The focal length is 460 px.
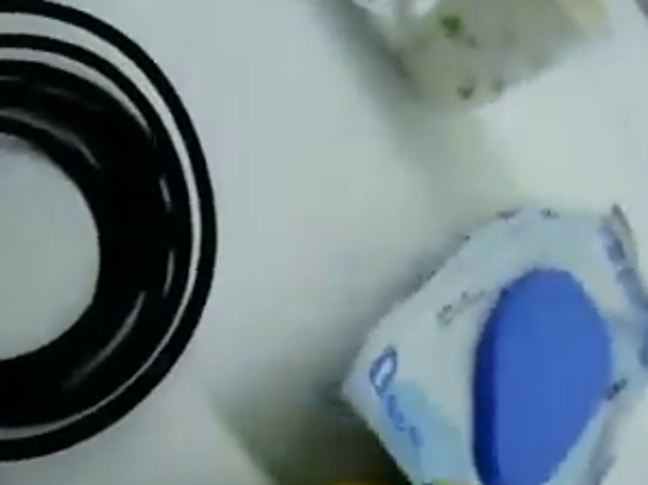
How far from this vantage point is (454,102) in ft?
0.636

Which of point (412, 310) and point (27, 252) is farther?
point (412, 310)

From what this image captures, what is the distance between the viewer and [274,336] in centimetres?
13.0

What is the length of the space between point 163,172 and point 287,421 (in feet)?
0.255

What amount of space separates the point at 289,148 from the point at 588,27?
4.86 inches

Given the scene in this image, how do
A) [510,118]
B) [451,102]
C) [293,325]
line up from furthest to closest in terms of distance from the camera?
[510,118]
[451,102]
[293,325]

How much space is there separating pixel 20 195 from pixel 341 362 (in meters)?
0.108

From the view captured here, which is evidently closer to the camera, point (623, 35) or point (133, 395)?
point (133, 395)

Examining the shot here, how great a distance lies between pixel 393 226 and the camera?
0.165 metres

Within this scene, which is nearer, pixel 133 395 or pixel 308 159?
pixel 133 395

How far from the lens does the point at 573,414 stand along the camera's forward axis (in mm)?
155

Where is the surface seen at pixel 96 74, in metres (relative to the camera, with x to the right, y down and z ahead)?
(-0.073, -0.053, 0.126)

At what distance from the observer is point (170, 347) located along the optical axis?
0.096 meters

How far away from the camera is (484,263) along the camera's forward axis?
15.7cm

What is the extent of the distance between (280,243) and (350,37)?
107mm

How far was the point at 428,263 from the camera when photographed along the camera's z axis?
0.167 meters

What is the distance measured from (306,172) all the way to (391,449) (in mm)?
92

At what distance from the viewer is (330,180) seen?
159 mm

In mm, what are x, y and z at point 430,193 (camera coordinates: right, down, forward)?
(42, -20, 180)

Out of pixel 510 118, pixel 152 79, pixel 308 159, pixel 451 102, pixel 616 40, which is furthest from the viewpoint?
pixel 616 40

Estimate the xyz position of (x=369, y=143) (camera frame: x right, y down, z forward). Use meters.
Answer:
(0.017, -0.038, 0.174)

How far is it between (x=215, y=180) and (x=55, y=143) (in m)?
0.052

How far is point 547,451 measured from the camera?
0.463 ft
